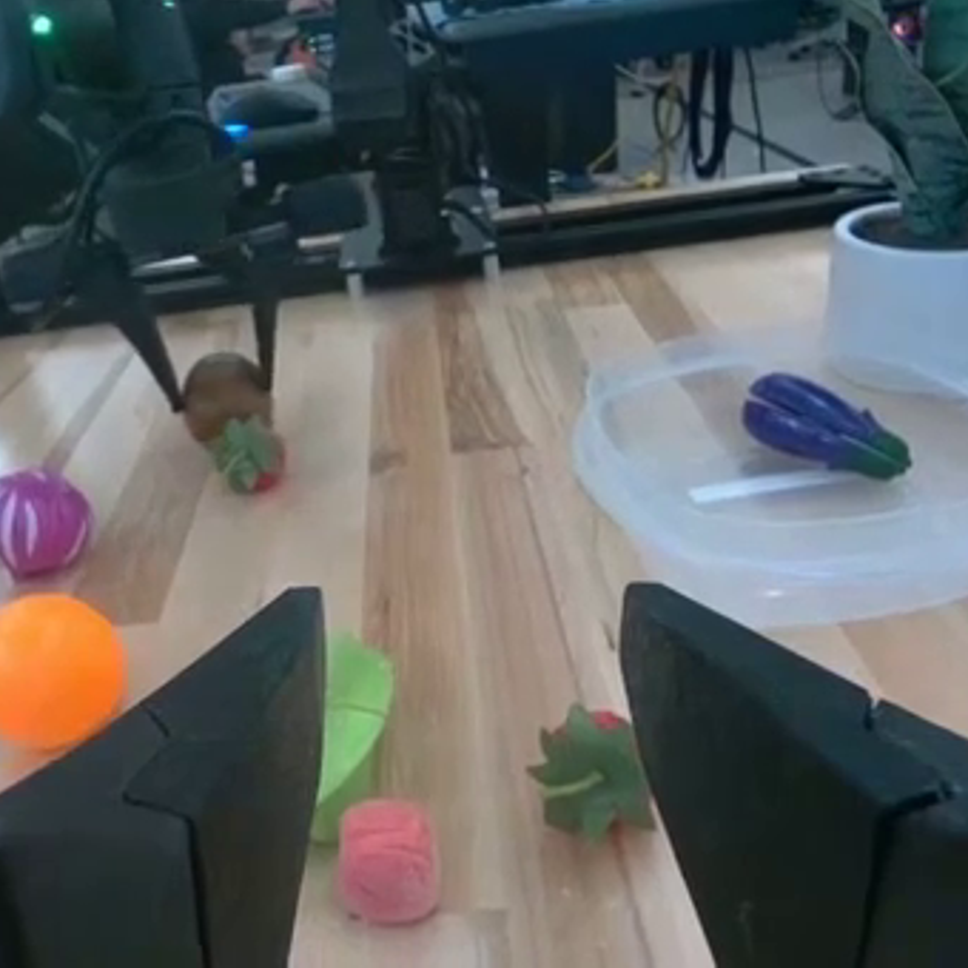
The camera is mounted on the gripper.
For the fingertips to be even with the purple eggplant located at (804,422), the arm must advance 28.7 cm.
The side offset from the fingertips to the purple eggplant located at (804,422) works out to 16.9 cm to the right.
